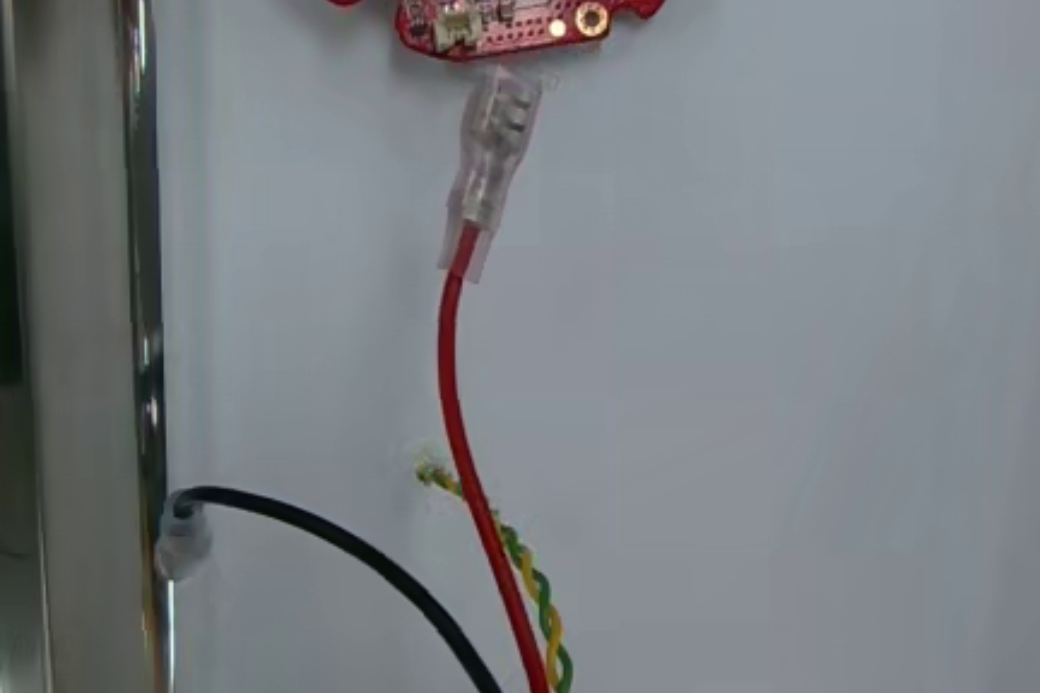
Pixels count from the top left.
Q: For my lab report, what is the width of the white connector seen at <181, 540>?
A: 1.1 centimeters
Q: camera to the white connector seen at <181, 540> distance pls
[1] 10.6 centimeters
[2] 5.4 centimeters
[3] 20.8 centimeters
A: [3]
